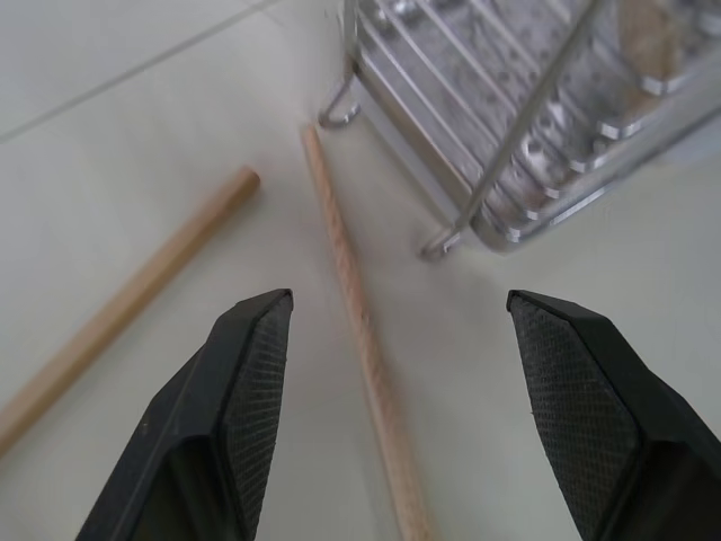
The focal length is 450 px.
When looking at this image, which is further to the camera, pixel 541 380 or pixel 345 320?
pixel 345 320

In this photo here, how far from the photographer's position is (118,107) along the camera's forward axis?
16.0cm

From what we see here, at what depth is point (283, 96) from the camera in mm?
163

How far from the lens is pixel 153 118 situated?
0.16 metres

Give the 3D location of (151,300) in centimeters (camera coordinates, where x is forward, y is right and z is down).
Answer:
(13.6, -6.3, 0.9)

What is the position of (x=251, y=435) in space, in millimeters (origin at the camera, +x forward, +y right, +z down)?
(69, -17, 26)

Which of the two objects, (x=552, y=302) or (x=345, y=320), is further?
(x=345, y=320)

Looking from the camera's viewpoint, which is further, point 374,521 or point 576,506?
point 374,521

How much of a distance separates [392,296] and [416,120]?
2.05 inches

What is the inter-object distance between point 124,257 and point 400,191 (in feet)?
0.30

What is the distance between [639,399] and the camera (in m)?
0.06

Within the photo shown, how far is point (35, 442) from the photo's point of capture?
0.398 feet

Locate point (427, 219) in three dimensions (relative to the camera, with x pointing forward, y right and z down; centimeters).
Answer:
(14.8, 2.2, -1.7)

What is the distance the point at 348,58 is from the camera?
132mm

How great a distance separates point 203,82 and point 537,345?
0.481ft

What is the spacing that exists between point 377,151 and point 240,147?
0.156ft

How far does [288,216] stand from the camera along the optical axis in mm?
147

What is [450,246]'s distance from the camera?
0.476ft

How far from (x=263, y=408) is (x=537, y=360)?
5.5cm

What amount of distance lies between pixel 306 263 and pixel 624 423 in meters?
0.10

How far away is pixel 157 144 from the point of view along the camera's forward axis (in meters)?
0.15
